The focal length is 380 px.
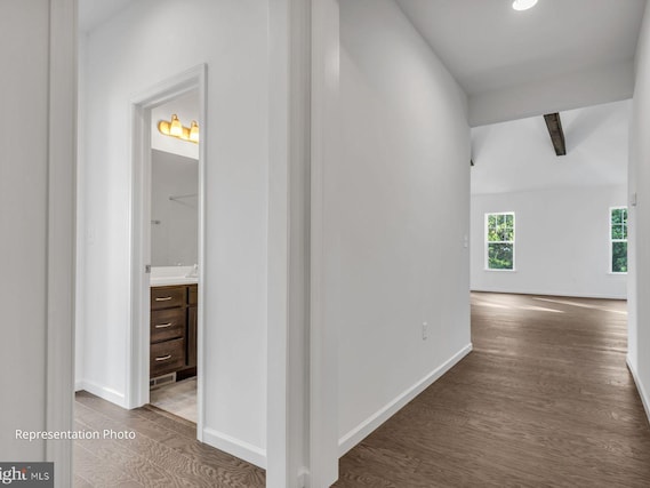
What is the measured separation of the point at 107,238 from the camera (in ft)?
9.13

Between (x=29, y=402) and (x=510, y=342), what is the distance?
446 centimetres

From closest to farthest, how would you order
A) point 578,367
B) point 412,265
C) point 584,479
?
point 584,479 < point 412,265 < point 578,367

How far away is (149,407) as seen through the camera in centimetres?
260

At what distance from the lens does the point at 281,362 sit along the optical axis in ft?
5.40

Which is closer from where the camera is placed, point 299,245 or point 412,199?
point 299,245

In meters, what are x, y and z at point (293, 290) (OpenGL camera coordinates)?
(-0.14, -0.21, -1.67)

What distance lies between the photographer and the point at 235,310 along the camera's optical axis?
2.01m

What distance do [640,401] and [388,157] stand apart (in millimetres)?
2408

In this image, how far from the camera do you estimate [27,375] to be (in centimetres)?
85

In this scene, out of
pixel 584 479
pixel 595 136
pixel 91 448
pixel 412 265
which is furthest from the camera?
pixel 595 136

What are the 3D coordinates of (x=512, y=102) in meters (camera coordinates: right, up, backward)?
(1.88, 1.42, -3.72)

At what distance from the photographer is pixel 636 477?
5.53 ft

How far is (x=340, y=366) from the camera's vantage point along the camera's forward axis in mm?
1927

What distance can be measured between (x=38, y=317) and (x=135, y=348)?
1909 mm

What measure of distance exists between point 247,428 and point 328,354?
2.05 feet

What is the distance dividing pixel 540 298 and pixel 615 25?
6.64 meters

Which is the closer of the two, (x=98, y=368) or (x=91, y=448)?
(x=91, y=448)

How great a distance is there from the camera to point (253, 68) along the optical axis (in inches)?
77.3

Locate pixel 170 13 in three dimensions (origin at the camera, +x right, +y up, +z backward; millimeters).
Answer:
(-955, 1435, -2403)

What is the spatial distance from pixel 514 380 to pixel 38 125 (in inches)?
131

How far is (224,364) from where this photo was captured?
80.9 inches

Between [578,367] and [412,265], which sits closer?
[412,265]
